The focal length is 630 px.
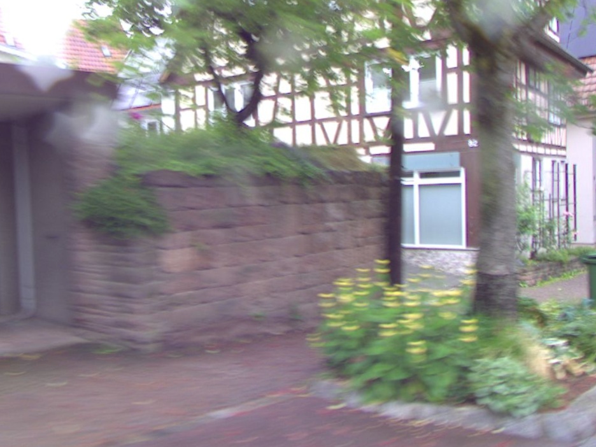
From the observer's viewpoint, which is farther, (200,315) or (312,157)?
(312,157)

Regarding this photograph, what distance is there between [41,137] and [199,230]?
92.2 inches

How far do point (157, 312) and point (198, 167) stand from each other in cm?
155

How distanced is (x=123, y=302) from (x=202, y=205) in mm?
1353

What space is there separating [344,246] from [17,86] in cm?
475

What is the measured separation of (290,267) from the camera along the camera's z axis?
318 inches

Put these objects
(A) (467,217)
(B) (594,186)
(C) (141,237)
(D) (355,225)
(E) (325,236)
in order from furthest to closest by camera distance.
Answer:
(B) (594,186), (A) (467,217), (D) (355,225), (E) (325,236), (C) (141,237)

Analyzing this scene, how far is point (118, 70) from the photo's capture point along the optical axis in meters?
5.39

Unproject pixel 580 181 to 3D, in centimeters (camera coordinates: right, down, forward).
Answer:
(1046, -153, 2649)

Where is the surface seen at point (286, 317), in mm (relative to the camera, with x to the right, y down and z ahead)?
(-158, 1128, 7998)

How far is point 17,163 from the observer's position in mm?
7627

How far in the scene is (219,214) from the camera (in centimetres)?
710

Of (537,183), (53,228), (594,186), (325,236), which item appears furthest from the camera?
(594,186)

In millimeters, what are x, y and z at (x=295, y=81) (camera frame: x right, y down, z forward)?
(-39, -1412, 6634)

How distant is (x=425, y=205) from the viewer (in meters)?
16.1

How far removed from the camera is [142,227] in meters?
6.26

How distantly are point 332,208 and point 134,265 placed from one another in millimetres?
3193

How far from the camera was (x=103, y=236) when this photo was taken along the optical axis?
652cm

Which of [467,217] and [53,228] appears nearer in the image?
[53,228]

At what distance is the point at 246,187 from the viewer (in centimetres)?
741

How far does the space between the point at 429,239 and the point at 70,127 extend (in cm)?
1101

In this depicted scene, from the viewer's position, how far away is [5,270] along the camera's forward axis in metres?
7.85
